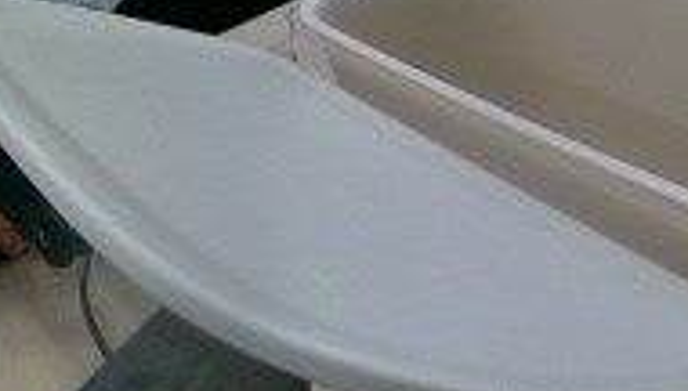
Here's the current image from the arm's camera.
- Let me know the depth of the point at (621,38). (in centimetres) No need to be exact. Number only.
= 21
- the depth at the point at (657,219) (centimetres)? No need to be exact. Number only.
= 13
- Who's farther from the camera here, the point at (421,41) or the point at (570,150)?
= point at (421,41)
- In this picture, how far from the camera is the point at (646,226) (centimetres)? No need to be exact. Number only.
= 13
